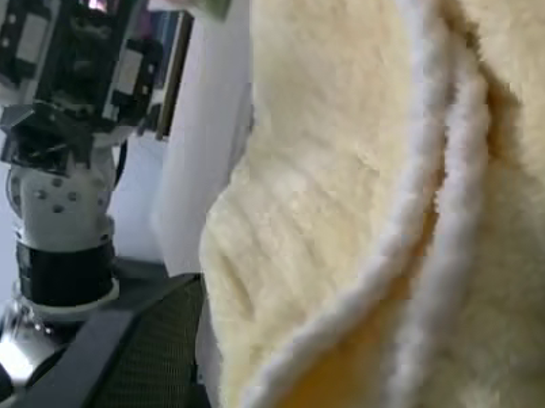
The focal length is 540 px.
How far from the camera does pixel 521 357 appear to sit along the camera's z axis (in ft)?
0.253

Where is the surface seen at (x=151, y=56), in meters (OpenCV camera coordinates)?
(-0.052, -0.064, 0.245)

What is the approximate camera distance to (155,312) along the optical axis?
0.079m

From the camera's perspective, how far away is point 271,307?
11.0 cm

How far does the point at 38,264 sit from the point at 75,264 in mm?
21

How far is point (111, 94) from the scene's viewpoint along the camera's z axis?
0.797 feet

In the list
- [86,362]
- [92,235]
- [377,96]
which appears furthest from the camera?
[92,235]

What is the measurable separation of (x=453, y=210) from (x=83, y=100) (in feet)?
0.669

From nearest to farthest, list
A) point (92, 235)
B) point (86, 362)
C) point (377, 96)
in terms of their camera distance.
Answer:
1. point (86, 362)
2. point (377, 96)
3. point (92, 235)

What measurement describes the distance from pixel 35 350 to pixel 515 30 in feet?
1.188

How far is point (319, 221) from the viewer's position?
107 mm

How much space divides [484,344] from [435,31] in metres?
0.048

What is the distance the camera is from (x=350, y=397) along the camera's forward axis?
0.077m

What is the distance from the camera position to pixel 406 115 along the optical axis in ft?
0.271

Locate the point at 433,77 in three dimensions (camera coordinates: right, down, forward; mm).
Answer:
(24, -19, 79)

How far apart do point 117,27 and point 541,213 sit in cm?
20.7

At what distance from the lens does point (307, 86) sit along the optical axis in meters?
0.125

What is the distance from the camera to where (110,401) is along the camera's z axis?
0.064 metres

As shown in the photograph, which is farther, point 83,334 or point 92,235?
point 92,235

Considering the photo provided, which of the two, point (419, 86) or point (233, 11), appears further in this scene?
point (233, 11)

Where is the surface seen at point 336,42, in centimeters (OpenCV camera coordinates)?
(1.4, -3.3, 11.2)

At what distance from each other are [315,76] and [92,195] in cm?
23.7
